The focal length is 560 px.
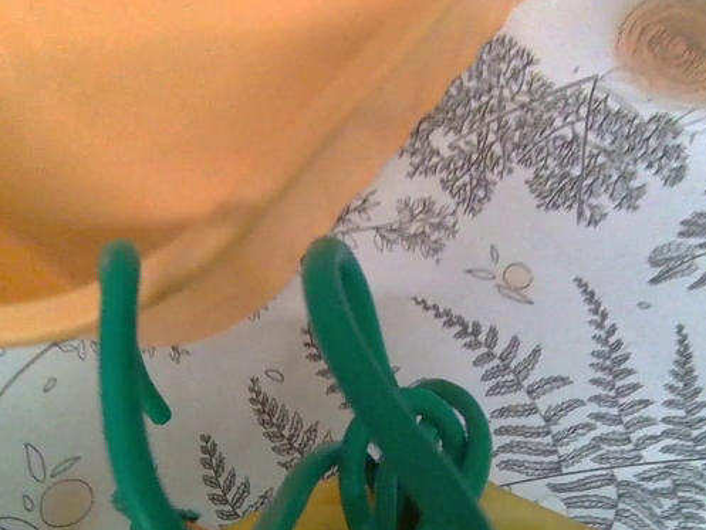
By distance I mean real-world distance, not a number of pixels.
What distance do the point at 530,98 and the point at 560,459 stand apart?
10.1 centimetres

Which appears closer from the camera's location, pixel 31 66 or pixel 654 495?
pixel 654 495

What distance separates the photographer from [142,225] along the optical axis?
15.4 centimetres

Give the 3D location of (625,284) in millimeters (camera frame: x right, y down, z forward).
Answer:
(72, 5, 140)

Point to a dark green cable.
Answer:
(358,337)

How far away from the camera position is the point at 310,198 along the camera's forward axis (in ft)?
0.361

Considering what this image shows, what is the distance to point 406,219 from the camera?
0.497ft

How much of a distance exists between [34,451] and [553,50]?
0.180 meters

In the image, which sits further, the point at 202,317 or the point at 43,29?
the point at 43,29

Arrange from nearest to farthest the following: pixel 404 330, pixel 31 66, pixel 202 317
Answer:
pixel 202 317 < pixel 404 330 < pixel 31 66

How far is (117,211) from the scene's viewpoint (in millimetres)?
156

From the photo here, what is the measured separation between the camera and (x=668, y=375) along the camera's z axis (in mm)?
132

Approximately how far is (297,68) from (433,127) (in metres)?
0.044

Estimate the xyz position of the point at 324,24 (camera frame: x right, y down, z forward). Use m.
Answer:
(-0.008, -0.072, 0.171)

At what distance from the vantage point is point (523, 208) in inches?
5.90

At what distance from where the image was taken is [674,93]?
158 millimetres

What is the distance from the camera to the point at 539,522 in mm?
68

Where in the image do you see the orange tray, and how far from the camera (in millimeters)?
(145,125), 164 millimeters

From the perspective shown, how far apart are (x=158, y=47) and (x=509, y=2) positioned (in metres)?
0.103
